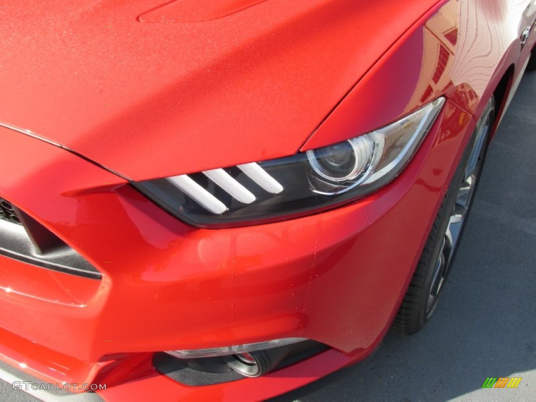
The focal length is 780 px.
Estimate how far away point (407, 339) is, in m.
1.992
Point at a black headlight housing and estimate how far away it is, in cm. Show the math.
Pixel: (295, 179)
Opposite edges: (169, 211), (430, 127)
Size in pixels = √((430 − 169)² + (211 − 127)²) = 274 px
Actual size ≈ 50.1 cm
Distance = focal length × actual size ÷ size in pixels = 780 × 50.1 ÷ 274 = 142.6 cm
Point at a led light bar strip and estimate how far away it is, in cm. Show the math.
Pixel: (198, 194)
Opposite edges: (169, 177), (224, 211)
Size in pixels = √((224 − 169)² + (211 − 177)²) = 65 px
Actual size ≈ 11.6 cm
Distance = focal length × actual size ÷ size in pixels = 780 × 11.6 ÷ 65 = 139.2 cm
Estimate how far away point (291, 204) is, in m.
1.425
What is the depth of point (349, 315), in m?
1.522
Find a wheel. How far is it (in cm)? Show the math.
Pixel: (446, 232)
Opposite edges: (407, 334), (494, 101)
Size in pixels = √((494 − 407)² + (334 − 101)²) = 249 px
Actual size ≈ 58.9 cm
Distance = focal length × actual size ÷ size in pixels = 780 × 58.9 ÷ 249 = 184.5 cm
